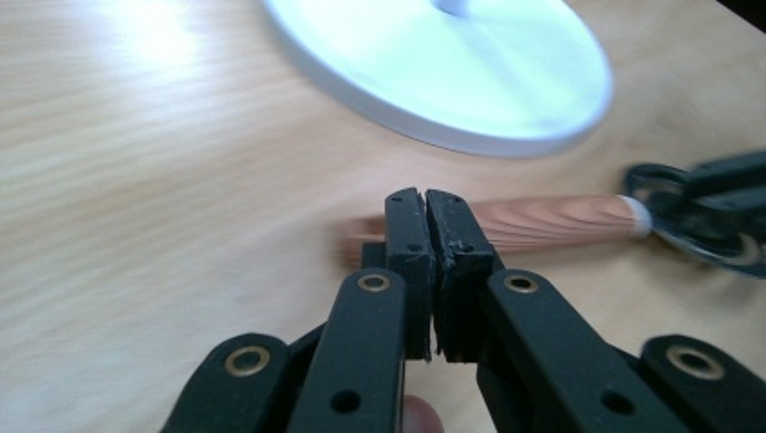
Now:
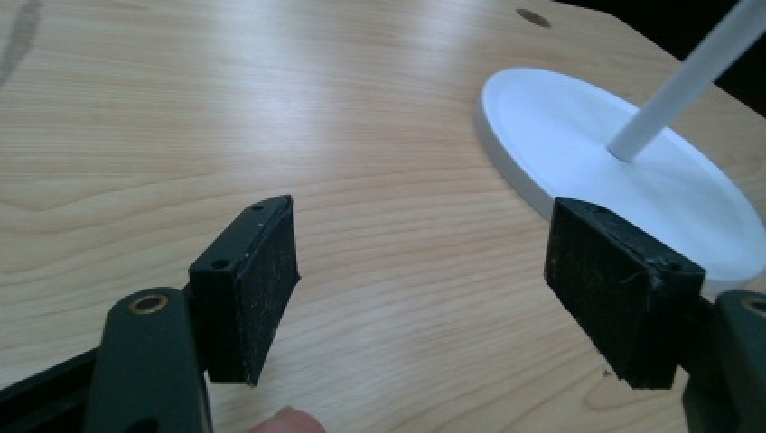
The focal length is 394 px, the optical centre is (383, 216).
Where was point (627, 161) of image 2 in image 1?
[456, 14]
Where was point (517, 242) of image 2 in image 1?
[300, 142]
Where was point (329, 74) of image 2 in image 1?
out of view
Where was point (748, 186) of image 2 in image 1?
[601, 22]
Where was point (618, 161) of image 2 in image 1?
[446, 15]
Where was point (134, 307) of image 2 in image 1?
on the gripper
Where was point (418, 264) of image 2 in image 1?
[144, 203]
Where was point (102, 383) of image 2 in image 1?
on the gripper
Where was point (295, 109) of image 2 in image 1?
out of view
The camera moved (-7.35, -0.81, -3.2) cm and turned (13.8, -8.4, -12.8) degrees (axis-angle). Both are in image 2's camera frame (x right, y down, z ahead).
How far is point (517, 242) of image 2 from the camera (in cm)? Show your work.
In image 1: (300, 142)
Lens distortion: small
With the camera's turn undone = (300, 142) rotated by (-13.8, 8.4, 12.8) degrees = (367, 228)
Parallax in x = 367 - 517 = -150 px
Pixels from centre = 367 - 383 = -16 px
Depth = (focal length × move right - pixels from centre × move ahead) / parallax = (394 × (-7.35) - (-16) × (-3.2)) / (-150) = (-2895.9 - 51.2) / (-150) = -2947.1 / (-150) = 19.6 cm
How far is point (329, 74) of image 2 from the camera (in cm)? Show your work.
In image 1: out of view, so can't triangulate
Depth by eye ≈ 24.7 cm
